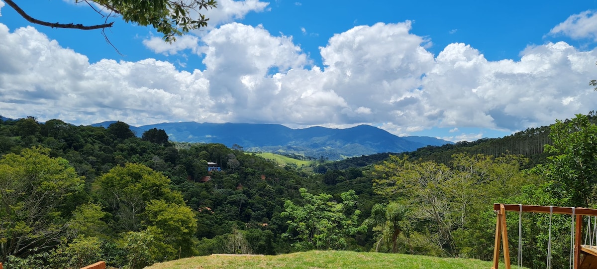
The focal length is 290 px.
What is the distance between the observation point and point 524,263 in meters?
12.2

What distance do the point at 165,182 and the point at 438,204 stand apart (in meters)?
19.9

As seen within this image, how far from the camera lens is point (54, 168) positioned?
18359 millimetres

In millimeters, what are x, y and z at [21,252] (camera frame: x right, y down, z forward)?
(-16278, 6935, 17281)

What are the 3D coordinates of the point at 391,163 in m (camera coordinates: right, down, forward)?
(5.58, 1.72, 17.72)

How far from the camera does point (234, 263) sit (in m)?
9.09

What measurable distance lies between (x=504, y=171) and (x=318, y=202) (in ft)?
36.4

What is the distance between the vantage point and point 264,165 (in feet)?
242

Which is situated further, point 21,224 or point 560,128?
point 21,224

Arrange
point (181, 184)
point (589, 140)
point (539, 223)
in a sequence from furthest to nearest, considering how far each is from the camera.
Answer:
point (181, 184)
point (539, 223)
point (589, 140)

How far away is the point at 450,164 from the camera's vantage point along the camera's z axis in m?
49.0

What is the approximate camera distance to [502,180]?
17.0 m

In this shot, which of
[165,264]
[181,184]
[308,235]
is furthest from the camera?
[181,184]

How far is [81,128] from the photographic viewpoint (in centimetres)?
5275

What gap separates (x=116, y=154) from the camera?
141ft

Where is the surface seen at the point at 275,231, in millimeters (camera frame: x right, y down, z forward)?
(-2960, 12717, 38500)

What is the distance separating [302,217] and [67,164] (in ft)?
66.2

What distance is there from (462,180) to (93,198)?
26220mm

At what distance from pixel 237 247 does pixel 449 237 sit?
643 inches

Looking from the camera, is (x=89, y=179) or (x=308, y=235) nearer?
(x=308, y=235)

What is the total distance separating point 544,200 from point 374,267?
18.4 feet

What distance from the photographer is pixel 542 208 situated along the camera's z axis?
486 cm

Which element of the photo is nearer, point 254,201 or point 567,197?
point 567,197
